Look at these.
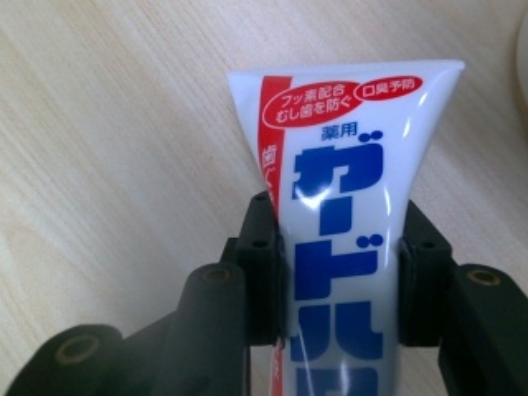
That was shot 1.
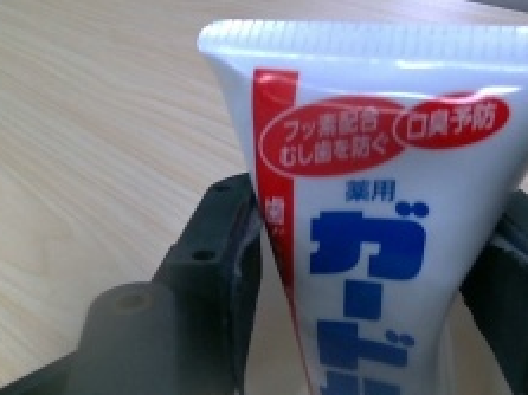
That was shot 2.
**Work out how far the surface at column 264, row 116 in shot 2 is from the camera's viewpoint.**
From the lens, the surface at column 264, row 116 in shot 2 is about 7.1 cm away.

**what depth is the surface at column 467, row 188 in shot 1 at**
The surface at column 467, row 188 in shot 1 is at a depth of 11.3 cm.

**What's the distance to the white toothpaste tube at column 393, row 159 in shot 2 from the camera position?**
The camera is separated from the white toothpaste tube at column 393, row 159 in shot 2 by 6.7 cm.

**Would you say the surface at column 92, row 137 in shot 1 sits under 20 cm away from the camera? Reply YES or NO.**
YES

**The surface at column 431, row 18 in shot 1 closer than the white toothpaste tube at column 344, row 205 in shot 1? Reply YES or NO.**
NO

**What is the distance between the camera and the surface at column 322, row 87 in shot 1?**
The z-distance from the camera to the surface at column 322, row 87 in shot 1 is 8.2 cm.

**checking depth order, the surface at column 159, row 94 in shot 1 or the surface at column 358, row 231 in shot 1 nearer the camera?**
Of the surface at column 358, row 231 in shot 1 and the surface at column 159, row 94 in shot 1, the one nearer the lens is the surface at column 358, row 231 in shot 1.

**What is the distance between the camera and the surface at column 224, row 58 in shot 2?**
The depth at the surface at column 224, row 58 in shot 2 is 7.2 cm.

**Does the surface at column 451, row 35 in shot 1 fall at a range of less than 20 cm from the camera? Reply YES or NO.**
YES

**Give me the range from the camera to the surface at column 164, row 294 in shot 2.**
From the lens, the surface at column 164, row 294 in shot 2 is about 7.1 cm away.

